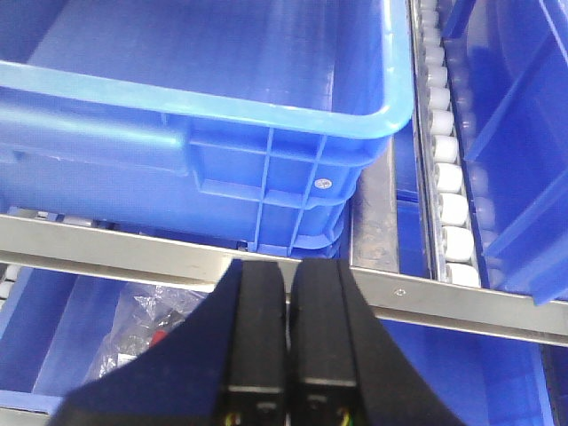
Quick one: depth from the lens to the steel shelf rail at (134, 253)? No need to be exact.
around 36 cm

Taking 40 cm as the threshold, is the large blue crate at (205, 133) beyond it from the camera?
no

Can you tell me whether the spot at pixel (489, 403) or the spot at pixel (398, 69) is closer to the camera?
the spot at pixel (398, 69)

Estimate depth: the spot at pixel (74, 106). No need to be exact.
around 22 cm

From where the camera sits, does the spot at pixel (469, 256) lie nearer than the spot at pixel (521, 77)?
no

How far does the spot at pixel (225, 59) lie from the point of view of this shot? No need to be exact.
around 45 cm

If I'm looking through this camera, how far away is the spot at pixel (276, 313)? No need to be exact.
around 9 cm

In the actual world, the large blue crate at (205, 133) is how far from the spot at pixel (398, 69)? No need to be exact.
around 11 cm

